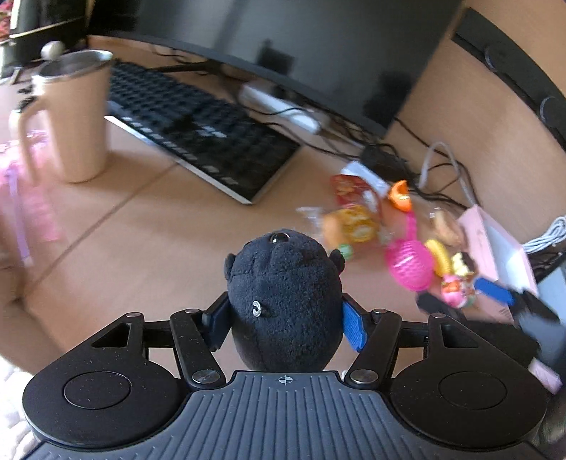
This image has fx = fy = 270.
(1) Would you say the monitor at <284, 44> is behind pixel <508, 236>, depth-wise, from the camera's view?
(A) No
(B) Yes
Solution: (A) No
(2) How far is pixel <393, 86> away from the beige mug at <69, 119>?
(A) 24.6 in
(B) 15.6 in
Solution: (B) 15.6 in
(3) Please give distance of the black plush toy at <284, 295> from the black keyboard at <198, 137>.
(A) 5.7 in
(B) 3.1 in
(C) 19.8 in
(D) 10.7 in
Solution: (D) 10.7 in
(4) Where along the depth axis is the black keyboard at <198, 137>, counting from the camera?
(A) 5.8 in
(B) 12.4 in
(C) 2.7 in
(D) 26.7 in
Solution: (B) 12.4 in
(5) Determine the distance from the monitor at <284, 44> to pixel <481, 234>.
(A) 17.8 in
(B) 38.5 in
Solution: (A) 17.8 in
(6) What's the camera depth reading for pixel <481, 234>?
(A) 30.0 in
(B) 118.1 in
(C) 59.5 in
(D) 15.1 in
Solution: (D) 15.1 in
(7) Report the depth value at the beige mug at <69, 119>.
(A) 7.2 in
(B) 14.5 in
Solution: (A) 7.2 in
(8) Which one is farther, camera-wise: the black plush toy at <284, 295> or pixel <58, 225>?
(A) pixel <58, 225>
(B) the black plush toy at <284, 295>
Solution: (A) pixel <58, 225>
